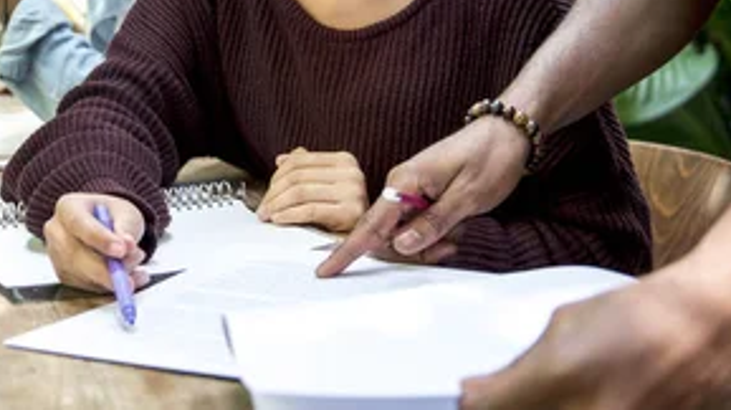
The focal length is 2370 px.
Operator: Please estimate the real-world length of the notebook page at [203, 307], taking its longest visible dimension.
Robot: The actual length of the notebook page at [203, 307] is close to 0.30m.
